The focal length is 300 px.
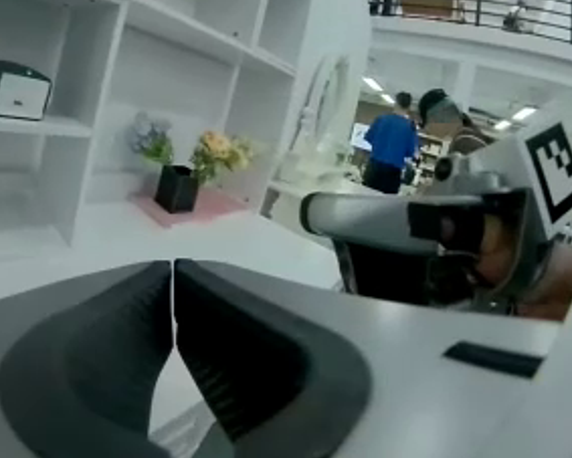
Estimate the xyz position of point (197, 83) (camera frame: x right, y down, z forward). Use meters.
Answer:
(-0.277, -0.477, 0.903)

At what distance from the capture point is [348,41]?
194.9 cm

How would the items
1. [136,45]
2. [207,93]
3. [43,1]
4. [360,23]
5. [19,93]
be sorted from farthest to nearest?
[360,23] → [207,93] → [136,45] → [43,1] → [19,93]

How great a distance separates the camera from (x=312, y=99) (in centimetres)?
169.1

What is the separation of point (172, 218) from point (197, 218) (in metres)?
0.083

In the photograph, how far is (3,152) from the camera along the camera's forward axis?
467mm

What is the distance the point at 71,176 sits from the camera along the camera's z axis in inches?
18.80

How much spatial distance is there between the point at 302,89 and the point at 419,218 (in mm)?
1538

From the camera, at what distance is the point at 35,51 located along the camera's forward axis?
412mm

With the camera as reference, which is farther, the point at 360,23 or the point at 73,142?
the point at 360,23

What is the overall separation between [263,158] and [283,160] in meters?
0.608

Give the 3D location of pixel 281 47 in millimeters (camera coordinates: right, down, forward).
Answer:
(20, -609, 942)

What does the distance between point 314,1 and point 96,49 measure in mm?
824

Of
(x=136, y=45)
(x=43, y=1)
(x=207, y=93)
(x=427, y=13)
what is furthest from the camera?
(x=427, y=13)

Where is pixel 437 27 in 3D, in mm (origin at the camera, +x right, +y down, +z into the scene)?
(2233, -2442, 3576)

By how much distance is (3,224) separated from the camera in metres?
0.449

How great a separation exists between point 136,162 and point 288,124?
0.548 m

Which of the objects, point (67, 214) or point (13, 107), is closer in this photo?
point (13, 107)

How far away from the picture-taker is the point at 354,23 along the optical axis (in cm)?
195.4

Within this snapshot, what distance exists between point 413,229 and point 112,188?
32.43 inches

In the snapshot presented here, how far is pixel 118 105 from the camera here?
0.683m

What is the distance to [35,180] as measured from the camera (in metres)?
0.564
